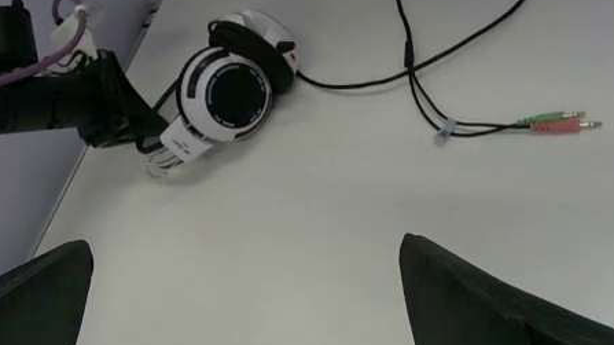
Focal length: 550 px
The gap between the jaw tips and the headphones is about forty-one centimetres.
